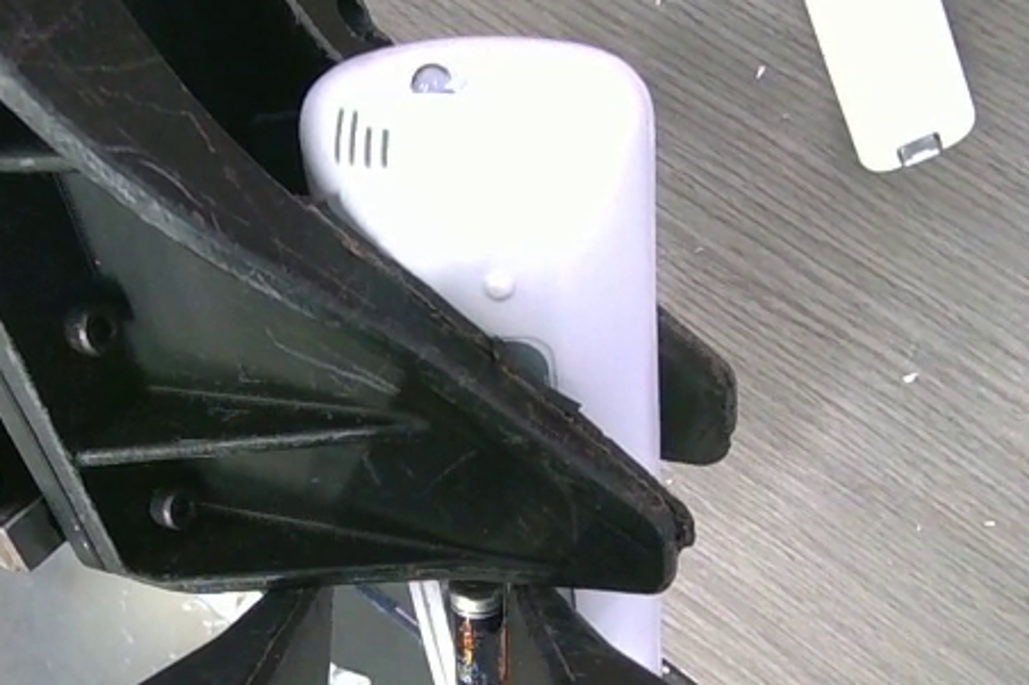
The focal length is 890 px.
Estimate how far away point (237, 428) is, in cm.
11.7
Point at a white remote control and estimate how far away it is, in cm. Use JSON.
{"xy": [492, 162], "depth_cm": 9.9}
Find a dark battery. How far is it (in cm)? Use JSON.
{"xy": [479, 606], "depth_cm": 14.2}
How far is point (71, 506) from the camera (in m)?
0.127
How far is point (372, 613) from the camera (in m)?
0.369
